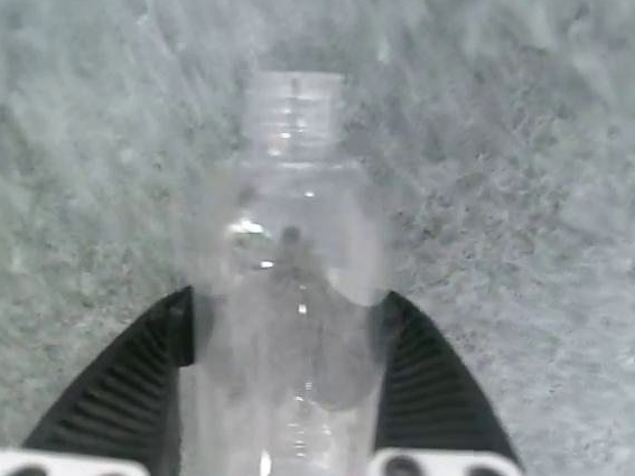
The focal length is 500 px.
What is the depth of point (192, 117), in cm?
11.3
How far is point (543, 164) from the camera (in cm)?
12.2
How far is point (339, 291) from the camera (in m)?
0.12
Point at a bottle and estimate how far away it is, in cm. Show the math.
Location: (288, 261)
Edge pixels: (193, 284), (380, 279)
Apparent size = √((380 − 193)² + (284 − 279)²) = 187 px
Real size ≈ 4.5 cm
Depth = focal length × real size ÷ apparent size = 500 × 4.5 ÷ 187 = 12.0 cm
